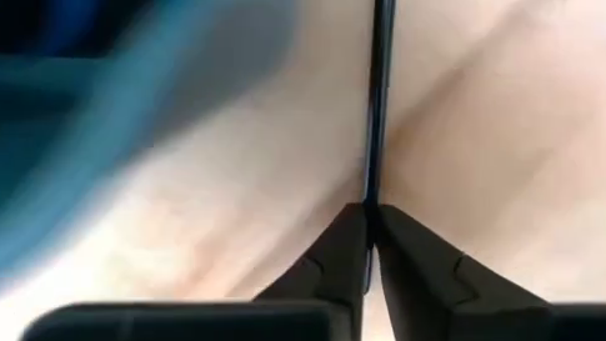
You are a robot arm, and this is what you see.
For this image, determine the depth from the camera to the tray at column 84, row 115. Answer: Its depth is about 4.1 inches.
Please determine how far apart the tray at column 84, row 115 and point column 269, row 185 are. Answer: Around 2.0 inches.
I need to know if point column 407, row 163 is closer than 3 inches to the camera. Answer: no
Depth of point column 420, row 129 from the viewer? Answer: The depth is 3.5 inches.
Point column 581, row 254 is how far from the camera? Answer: Maybe 3.5 inches.
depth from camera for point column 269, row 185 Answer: Approximately 4.0 inches.
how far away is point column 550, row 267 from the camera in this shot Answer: Depth: 3.6 inches.
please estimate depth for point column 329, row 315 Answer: Depth: 1.4 inches.
